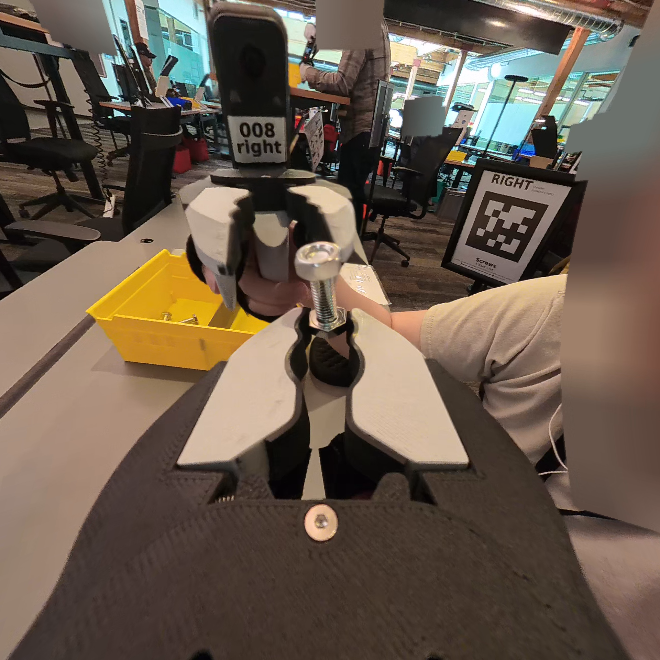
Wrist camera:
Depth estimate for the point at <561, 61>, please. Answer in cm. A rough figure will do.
about 478 cm
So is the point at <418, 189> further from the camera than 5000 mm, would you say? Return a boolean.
false
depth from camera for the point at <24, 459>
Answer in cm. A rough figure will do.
about 31 cm
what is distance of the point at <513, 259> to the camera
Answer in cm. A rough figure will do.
about 76 cm
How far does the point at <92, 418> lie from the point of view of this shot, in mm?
about 358 mm
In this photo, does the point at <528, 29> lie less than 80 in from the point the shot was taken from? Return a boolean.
false
